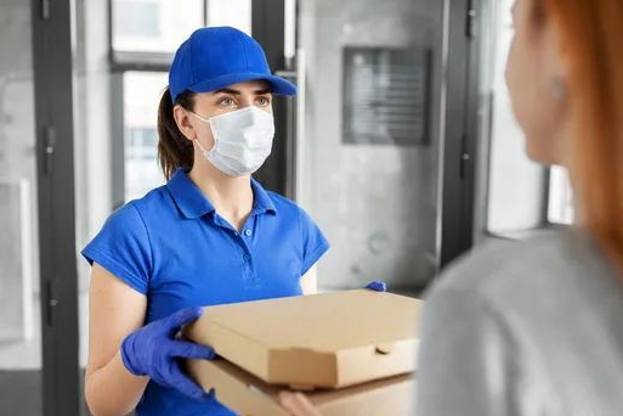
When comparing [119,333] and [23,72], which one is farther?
[23,72]

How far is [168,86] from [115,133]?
34.2 inches

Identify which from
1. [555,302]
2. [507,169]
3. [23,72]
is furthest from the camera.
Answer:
[507,169]

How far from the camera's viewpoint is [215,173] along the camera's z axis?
52.1 inches

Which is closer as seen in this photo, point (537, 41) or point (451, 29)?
point (537, 41)

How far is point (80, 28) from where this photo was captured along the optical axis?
2137 millimetres

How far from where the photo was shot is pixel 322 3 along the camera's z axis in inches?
88.1

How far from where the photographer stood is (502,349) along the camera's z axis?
380 millimetres

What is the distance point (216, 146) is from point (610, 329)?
3.33ft

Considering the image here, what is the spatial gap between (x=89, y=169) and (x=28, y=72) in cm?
38

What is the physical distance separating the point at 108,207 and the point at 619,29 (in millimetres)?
2068

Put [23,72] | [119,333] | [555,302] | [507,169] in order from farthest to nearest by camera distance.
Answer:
[507,169], [23,72], [119,333], [555,302]

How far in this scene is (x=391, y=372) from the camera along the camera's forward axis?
2.37ft

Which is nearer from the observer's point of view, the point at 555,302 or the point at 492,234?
the point at 555,302

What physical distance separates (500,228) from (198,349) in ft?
6.52

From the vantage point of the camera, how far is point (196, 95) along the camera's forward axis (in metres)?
1.31

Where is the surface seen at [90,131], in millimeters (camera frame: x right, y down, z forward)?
(-785, -269, 2173)

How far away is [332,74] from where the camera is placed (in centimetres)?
227

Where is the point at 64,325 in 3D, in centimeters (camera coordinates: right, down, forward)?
(-88, 42, 217)

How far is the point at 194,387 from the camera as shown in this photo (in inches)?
31.9

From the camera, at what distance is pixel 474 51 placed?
2.33 metres

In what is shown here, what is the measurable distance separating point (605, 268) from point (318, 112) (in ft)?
6.26

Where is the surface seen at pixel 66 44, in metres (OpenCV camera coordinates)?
(-0.83, -0.55, 2.09)
